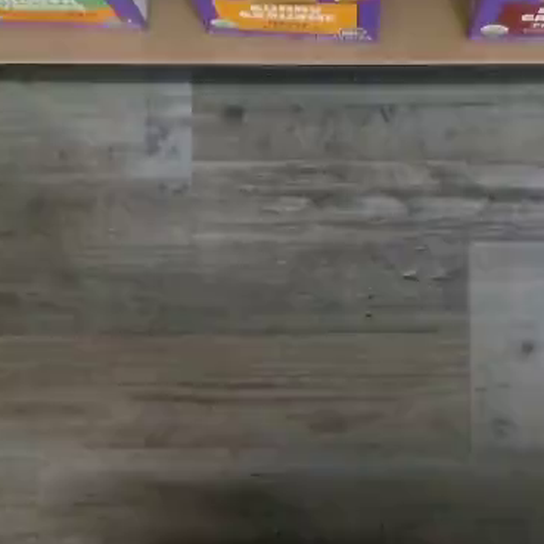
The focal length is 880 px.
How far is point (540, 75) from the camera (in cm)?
78.8
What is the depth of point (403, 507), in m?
0.794
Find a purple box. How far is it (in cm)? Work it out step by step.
Pixel: (298, 9)
Edges: (198, 11), (379, 11)
Span in the image = 379 - 198 = 181 px
Physical span ≈ 13.6 cm
Depth = focal length · physical span / span in the image = 880 · 13.6 / 181 = 66.1 cm
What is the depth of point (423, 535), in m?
0.794
